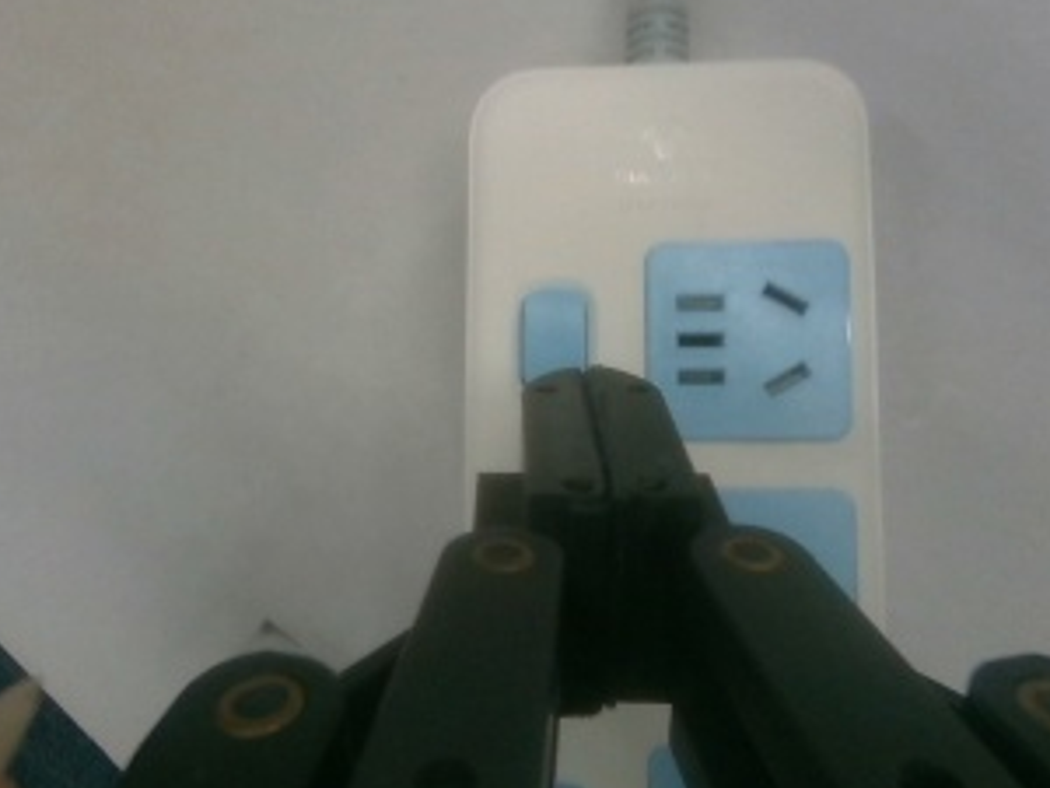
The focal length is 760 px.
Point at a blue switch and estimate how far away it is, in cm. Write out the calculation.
Location: (558, 306)
Edges: (523, 334), (586, 334)
Span in pixels = 586 - 523 = 63 px
Real span ≈ 1.1 cm
Distance = focal length × real span / span in pixels = 760 × 1.1 / 63 = 13.3 cm
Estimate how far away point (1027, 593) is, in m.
0.150
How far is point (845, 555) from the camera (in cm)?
12.4
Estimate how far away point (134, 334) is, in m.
0.172
